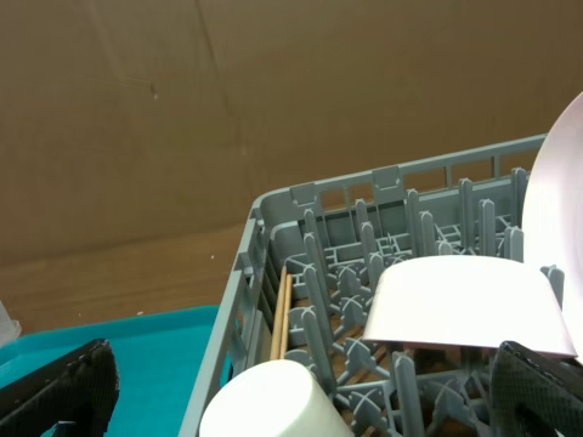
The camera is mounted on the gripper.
Less than 17 cm between the lens and point <168, 348>? Answer yes or no.
No.
Tell me the distance from the viewpoint to point <508, 233>.
29.7 cm.
Estimate the true distance between point <346, 379> and point <322, 163>.
36.5 cm.
Please tell me the depth of point <272, 273> as seen from the camera.
40.9 cm.
Point <345, 78> is how far from the camera?
54.3 cm.
Determine whether point <346, 379> or point <322, 163> is closer to the camera.
Point <346, 379>.
Find the distance between point <532, 328> and the camera.
18.5 cm.
